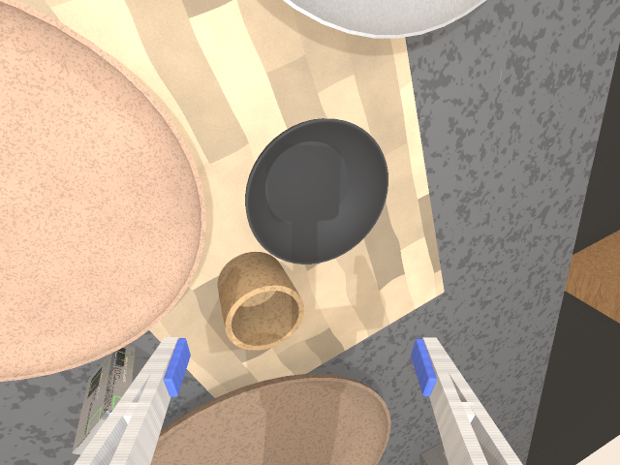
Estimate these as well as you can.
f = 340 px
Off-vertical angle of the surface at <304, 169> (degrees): 90
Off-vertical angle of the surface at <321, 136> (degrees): 49
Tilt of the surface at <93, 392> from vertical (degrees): 0
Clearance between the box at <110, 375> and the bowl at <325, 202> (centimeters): 10.9
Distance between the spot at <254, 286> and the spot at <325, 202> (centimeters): 7.0
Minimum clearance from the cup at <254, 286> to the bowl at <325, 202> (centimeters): 0.9
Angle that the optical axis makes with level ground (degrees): 55
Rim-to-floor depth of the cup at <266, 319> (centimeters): 3.6
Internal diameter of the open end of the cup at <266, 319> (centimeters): 4.0
